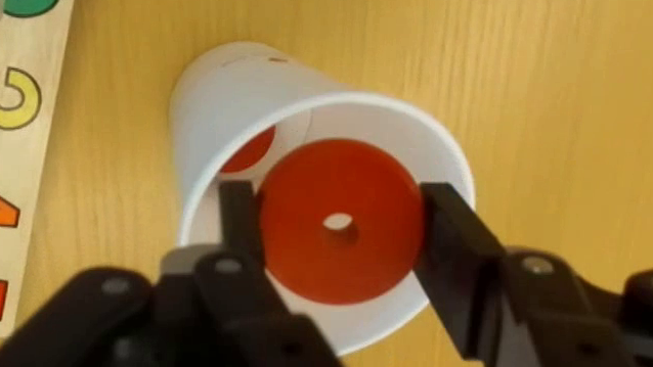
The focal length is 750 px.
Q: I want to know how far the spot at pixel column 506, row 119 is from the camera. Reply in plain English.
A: It's roughly 365 mm from the lens.
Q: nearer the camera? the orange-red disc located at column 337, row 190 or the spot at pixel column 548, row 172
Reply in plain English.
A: The orange-red disc located at column 337, row 190 is closest.
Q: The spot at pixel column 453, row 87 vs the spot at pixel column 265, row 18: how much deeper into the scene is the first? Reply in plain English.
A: Looks like 47 mm.
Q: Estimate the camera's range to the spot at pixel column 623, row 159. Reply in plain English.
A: Around 401 mm.
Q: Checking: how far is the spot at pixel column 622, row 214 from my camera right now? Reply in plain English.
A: About 416 mm from the camera.
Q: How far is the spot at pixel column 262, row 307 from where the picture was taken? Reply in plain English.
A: 114 mm.
